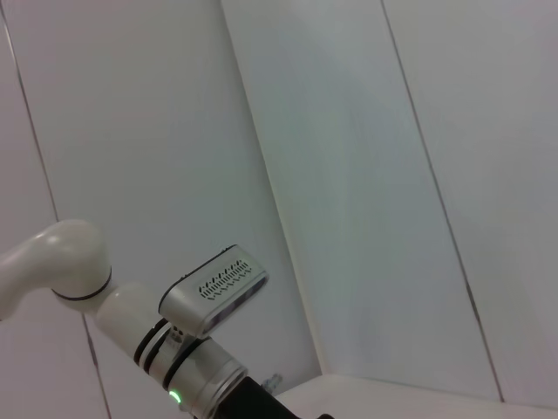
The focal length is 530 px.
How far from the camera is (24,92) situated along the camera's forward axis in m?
0.907

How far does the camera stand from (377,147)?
82.3 cm

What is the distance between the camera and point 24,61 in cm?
91.0

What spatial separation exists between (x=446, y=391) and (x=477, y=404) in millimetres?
69

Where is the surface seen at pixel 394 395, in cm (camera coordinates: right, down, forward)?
(17.6, 29.7, 85.5)

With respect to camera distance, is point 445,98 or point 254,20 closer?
point 445,98

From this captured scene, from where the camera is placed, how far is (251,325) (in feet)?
3.425

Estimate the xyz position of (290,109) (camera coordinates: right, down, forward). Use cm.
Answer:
(1.1, -19.2, 100.0)

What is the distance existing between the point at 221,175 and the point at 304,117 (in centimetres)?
21.3

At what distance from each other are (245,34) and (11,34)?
1.388ft

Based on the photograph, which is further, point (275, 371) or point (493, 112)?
point (275, 371)

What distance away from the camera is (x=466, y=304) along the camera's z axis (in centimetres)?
73.4

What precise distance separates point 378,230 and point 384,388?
274mm

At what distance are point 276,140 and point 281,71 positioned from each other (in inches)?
5.41

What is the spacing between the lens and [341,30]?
0.842 metres

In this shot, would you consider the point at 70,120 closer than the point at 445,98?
No

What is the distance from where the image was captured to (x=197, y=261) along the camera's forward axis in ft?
3.318

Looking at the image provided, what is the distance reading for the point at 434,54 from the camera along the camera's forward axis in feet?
2.293

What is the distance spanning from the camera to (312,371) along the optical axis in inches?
42.77

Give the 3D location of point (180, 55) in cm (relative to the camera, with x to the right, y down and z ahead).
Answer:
(-20.5, -30.7, 104.7)

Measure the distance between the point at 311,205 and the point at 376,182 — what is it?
0.191 metres
